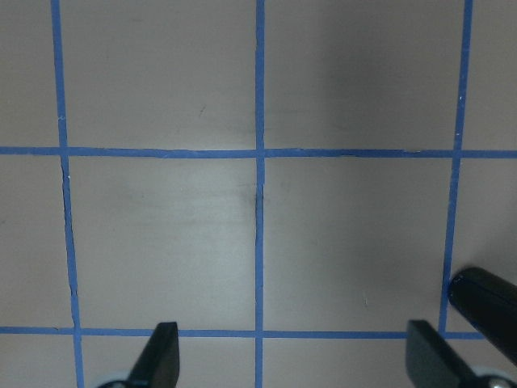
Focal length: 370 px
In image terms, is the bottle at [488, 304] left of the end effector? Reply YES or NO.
NO

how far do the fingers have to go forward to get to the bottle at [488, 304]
about 24.1 centimeters

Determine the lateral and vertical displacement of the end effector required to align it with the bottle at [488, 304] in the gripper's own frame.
right by 23.8 centimeters, then down by 8.8 centimeters

